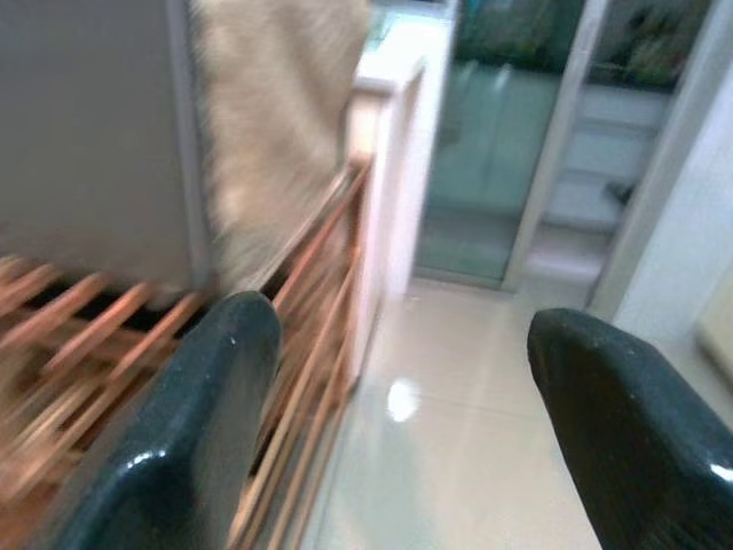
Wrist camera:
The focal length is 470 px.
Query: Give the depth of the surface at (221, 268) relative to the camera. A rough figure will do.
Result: about 36 cm
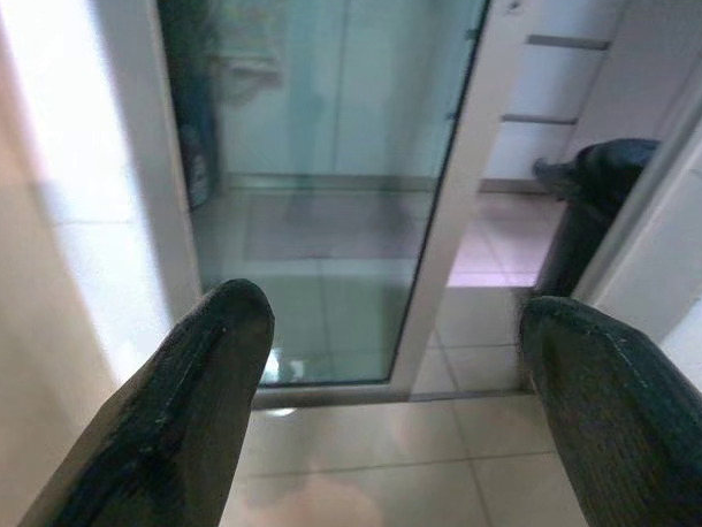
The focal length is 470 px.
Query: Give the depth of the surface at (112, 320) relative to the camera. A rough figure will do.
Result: about 43 cm
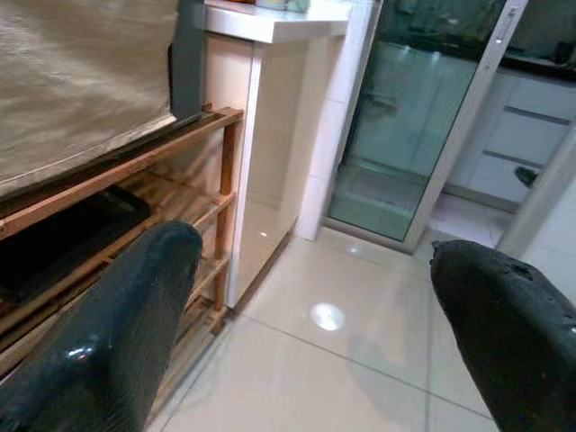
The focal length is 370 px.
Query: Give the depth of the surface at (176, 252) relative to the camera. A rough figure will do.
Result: about 9 cm
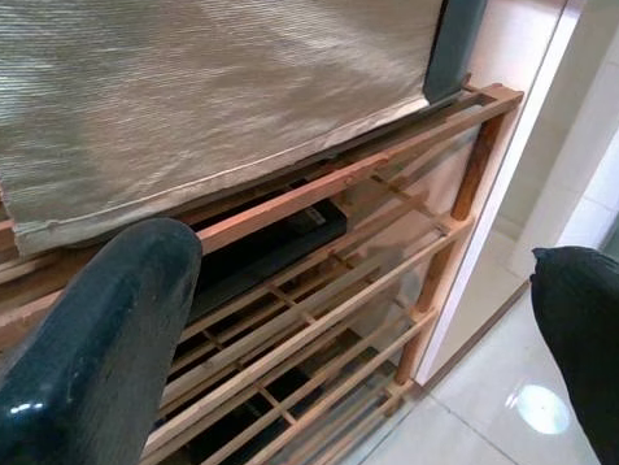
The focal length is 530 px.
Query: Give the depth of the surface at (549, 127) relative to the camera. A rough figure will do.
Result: about 65 cm
